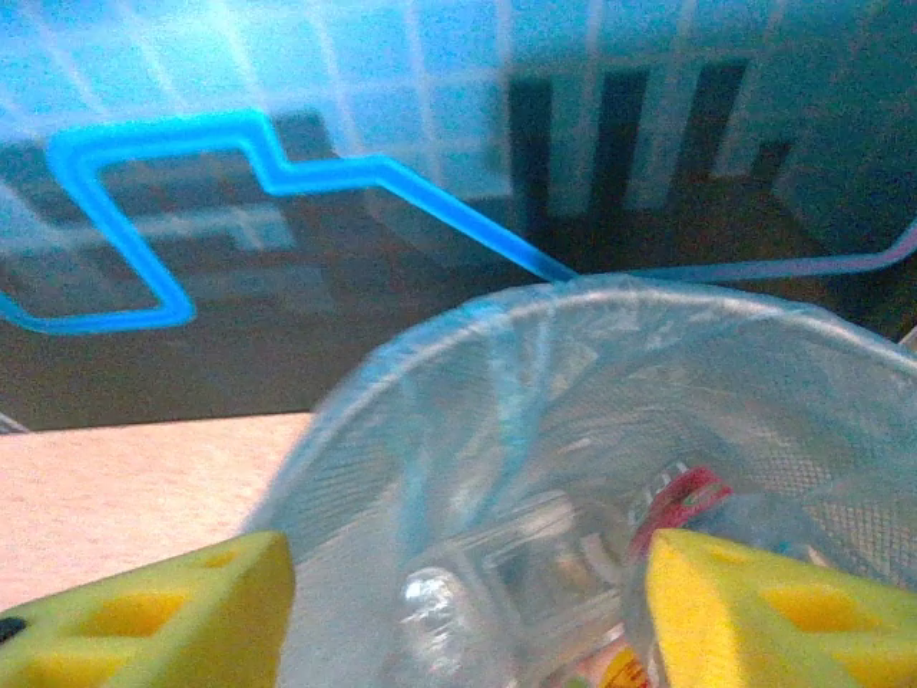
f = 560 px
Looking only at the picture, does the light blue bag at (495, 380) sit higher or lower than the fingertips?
Higher.
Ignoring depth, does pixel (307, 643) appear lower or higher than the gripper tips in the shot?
Lower.
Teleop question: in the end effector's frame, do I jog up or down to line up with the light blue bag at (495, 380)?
down
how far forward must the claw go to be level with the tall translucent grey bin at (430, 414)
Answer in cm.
9.7
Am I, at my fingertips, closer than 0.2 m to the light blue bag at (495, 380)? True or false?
True.
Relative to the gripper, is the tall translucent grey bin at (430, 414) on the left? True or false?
True.
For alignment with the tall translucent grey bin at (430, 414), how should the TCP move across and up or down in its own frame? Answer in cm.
1.2 to the left and 3.4 down
